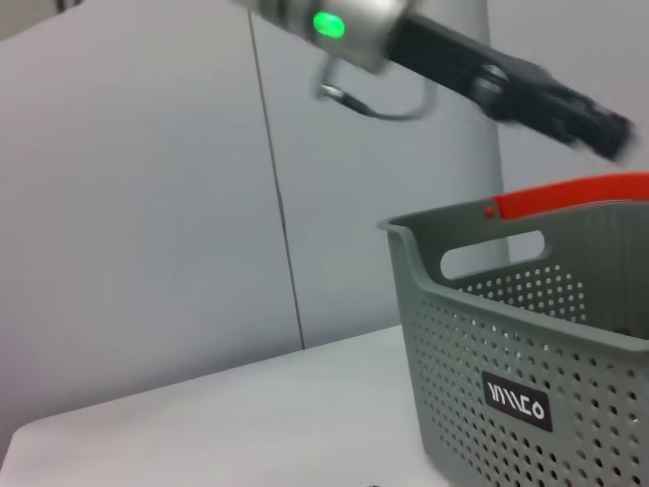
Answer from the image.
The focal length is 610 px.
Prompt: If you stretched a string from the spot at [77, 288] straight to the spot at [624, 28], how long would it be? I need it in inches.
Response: 27.5 inches.

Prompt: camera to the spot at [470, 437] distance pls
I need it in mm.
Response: 414 millimetres.

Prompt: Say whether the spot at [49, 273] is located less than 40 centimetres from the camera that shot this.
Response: No.

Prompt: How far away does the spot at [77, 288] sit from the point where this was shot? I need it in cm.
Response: 78.1 centimetres.

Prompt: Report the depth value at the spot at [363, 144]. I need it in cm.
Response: 87.4 centimetres.

